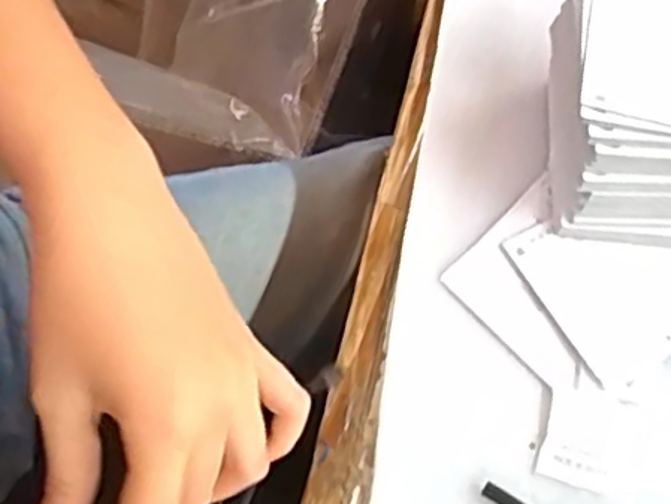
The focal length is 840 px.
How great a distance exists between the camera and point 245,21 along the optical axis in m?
0.86

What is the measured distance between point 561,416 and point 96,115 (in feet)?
0.79

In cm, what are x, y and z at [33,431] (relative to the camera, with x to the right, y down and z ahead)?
(-12.8, 7.7, 37.5)

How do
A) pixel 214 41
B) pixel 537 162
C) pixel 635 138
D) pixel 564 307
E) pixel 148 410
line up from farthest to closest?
pixel 214 41, pixel 537 162, pixel 564 307, pixel 635 138, pixel 148 410

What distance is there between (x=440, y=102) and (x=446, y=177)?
46 mm

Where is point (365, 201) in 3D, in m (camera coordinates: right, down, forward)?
(0.020, -0.032, 0.522)

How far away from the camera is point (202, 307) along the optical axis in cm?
29.8

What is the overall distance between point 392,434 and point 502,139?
17.2cm

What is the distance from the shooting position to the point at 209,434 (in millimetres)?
291

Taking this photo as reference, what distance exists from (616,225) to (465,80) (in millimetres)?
119

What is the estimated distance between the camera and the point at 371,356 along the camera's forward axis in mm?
403

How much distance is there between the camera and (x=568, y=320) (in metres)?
0.40

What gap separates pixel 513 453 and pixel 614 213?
0.13 meters

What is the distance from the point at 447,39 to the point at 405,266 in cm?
14.3

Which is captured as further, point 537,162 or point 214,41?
point 214,41

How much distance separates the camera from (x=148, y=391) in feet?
0.92

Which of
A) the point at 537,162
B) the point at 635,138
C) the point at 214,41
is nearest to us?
the point at 635,138

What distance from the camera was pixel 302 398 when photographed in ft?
1.09

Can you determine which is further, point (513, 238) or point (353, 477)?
point (513, 238)

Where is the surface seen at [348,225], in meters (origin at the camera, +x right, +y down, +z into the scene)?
(0.009, -0.016, 0.511)

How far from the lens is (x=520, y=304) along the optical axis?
1.336 ft

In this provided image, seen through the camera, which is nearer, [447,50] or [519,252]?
[519,252]

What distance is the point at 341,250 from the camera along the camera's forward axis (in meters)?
0.50
